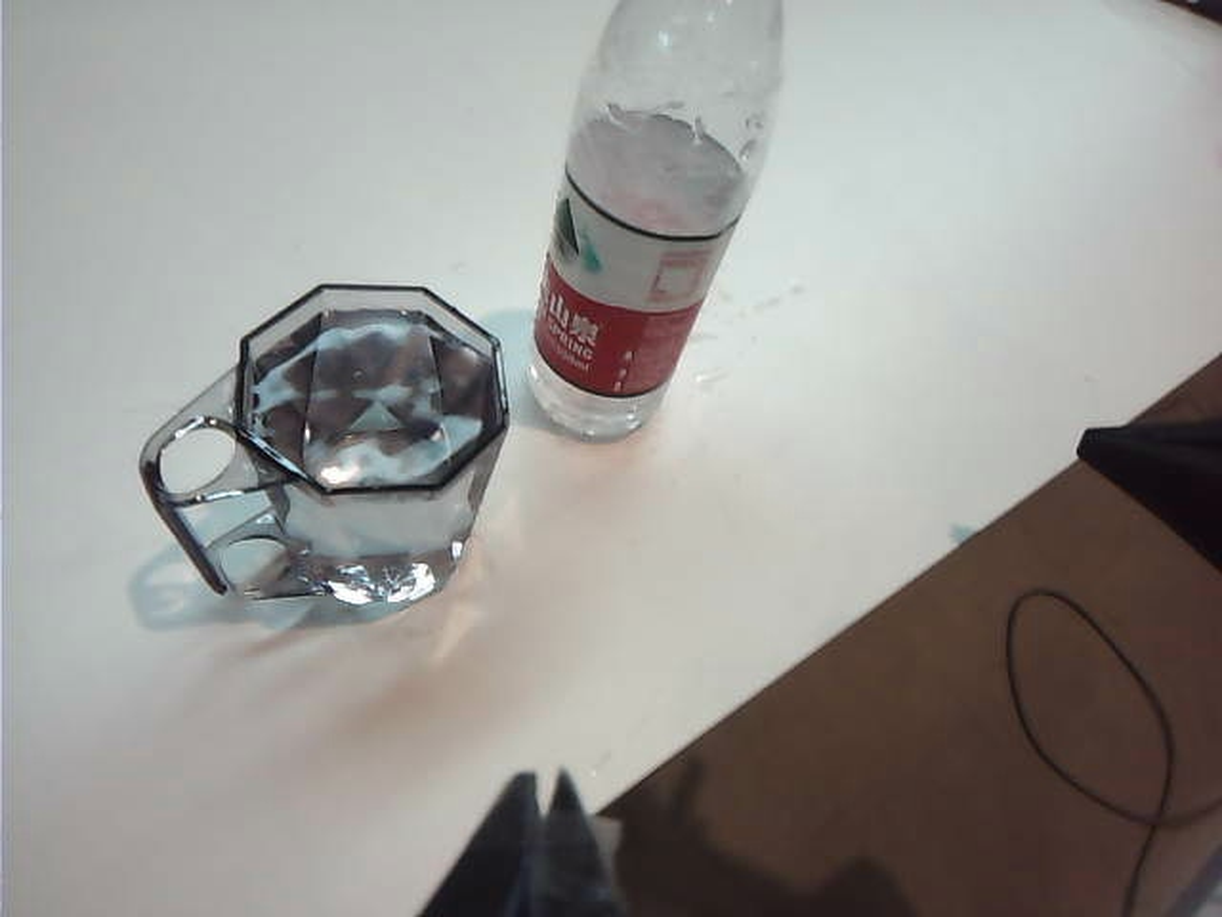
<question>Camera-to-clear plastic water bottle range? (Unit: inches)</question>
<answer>10.6 inches</answer>
